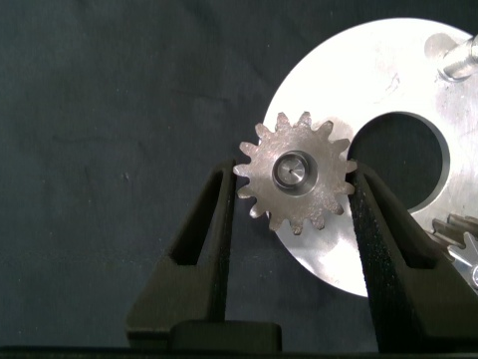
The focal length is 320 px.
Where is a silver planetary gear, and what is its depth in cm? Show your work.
Location: (298, 168)
Edge pixels: (241, 175), (351, 171)
Size in the image = √((351 - 241)² + (175 - 171)²) = 110 px
Real size ≈ 3.8 cm
Distance = focal length · real size / size in the image = 320 · 3.8 / 110 = 11.1 cm
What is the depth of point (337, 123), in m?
0.157
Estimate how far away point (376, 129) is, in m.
0.161
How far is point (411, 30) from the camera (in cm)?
15.2
